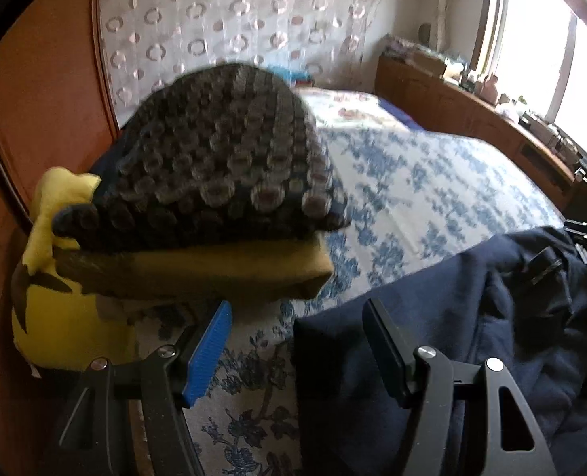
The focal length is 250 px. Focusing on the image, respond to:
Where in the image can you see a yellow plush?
(56, 293)

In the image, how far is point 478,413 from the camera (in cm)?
4.6

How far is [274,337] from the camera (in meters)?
0.139

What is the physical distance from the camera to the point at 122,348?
0.123 meters

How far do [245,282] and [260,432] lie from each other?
0.267ft

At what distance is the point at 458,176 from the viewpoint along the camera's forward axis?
0.948 feet

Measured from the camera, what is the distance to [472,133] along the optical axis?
1.197m

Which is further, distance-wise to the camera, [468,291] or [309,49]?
[309,49]

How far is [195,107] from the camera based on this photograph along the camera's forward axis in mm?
205

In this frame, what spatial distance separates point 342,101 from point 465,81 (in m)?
1.117

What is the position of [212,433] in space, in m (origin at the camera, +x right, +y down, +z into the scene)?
(-0.043, 0.102, 0.098)

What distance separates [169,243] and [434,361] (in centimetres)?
12.1

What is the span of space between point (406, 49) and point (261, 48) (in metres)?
1.150

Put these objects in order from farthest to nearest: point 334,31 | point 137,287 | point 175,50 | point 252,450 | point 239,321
point 334,31
point 175,50
point 239,321
point 137,287
point 252,450

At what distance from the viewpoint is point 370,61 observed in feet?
5.670

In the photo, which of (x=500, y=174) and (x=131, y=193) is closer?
(x=131, y=193)

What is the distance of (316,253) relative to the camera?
12.9cm

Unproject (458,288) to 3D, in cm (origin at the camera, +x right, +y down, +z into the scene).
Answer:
(11.1, 3.4, 14.1)
